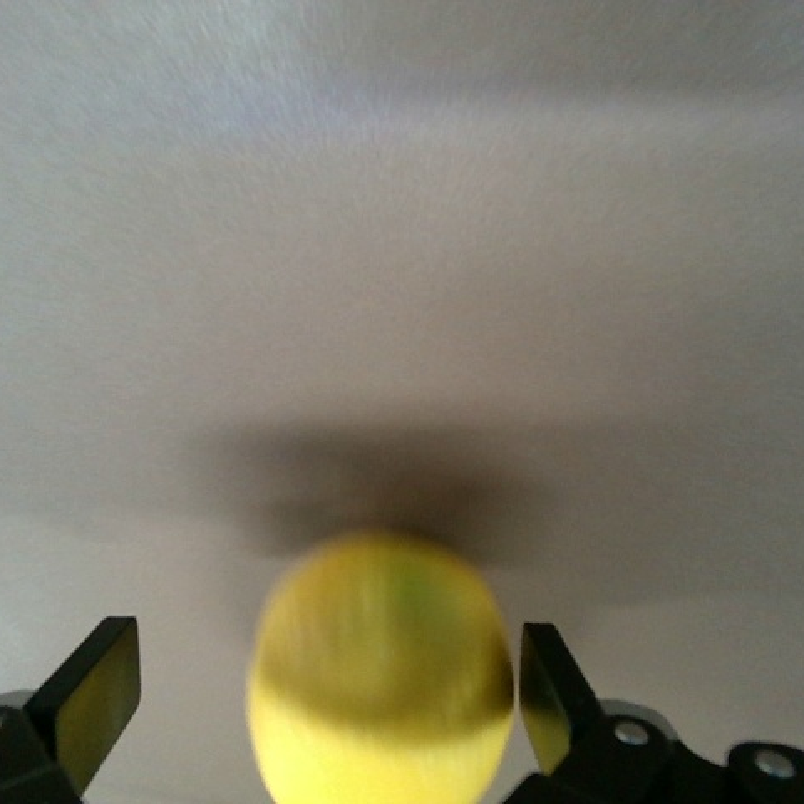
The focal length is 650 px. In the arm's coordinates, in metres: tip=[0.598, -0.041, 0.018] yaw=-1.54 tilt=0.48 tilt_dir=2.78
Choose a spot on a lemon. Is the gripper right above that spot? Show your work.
Lemon: at (382, 679)
Spot straight below the gripper: (331, 654)
Offset right in the picture: about 0.017 m
Offset up in the picture: about 0.023 m (measured parallel to the ground, though from here the point appears below the landing spot)
Picture right, in the arm's axes = (cos(yaw), sin(yaw)) = (cos(-1.54), sin(-1.54)) = (0.031, -1.000)
Picture up, in the arm's axes = (-sin(yaw), cos(yaw)) = (1.000, 0.031)
Move = offset right * picture right + offset up * picture up = 0.017 * (0.031, -1.000) + 0.023 * (1.000, 0.031) = (0.024, -0.016) m
Target = tip + move = (0.598, -0.041) + (0.024, -0.016) = (0.622, -0.057) m
Distance to move = sqrt(0.024^2 + (-0.016)^2) = 0.029 m
Lined up (within 0.02 m)? 0.029 >= 0.02, so no
